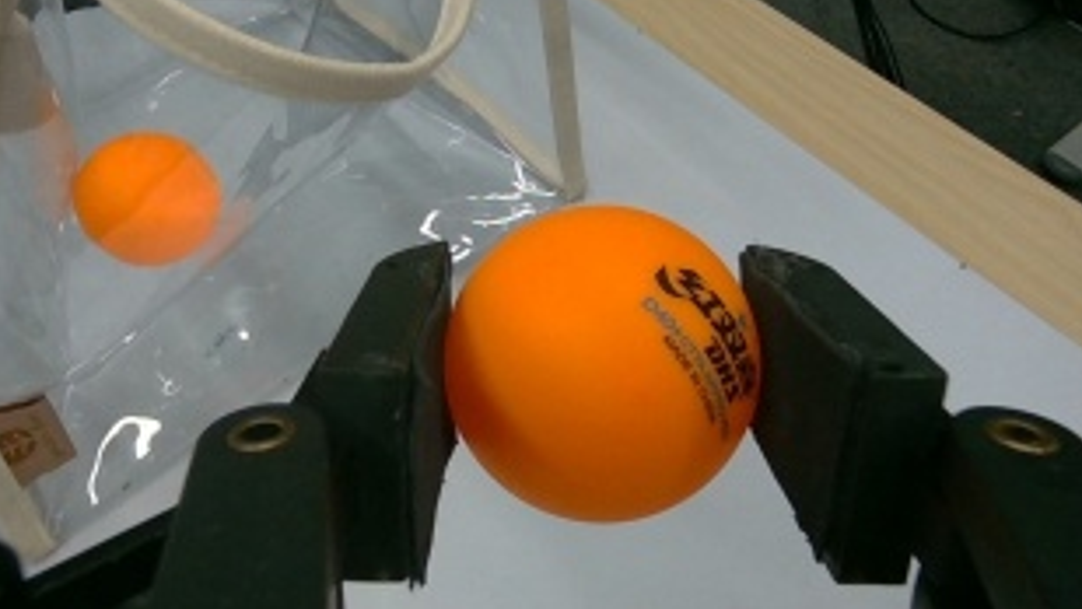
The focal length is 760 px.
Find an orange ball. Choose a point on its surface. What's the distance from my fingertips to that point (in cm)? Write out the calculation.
Where the fingertips would meet: pixel (594, 306), depth: about 11.2 cm
Orange ball: pixel (145, 190), depth: about 21.3 cm
Forward = object depth - fingertip depth = 21.3 - 11.2 = 10.1 cm
Right of the fingertips: about -11.8 cm
Down from the fingertips: about -2.6 cm
Total distance = sqrt(forward^2 + right^2 + down^2) = sqrt(10.1^2 + (-11.8)^2 + (-2.6)^2) = 15.7 cm
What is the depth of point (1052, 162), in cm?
119.8
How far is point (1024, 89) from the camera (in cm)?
132.9
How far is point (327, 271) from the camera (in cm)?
31.9
